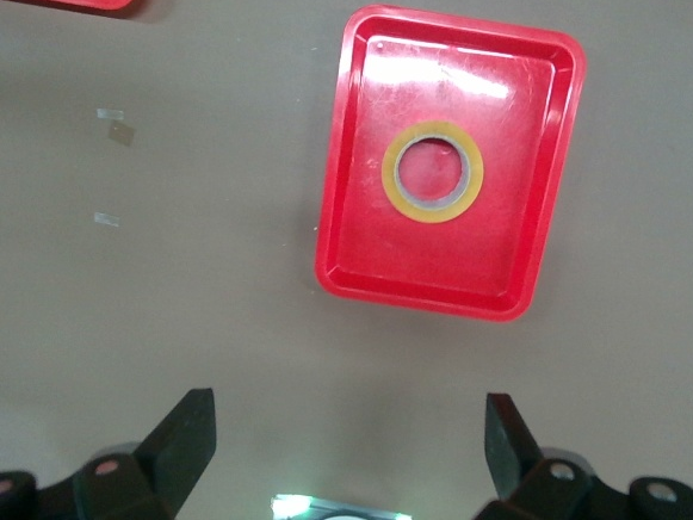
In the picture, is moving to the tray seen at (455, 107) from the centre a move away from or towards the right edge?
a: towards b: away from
a
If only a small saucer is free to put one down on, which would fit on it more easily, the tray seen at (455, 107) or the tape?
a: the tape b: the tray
a
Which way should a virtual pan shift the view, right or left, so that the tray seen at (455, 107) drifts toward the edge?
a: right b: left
b
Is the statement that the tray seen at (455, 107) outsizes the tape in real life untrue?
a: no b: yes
a
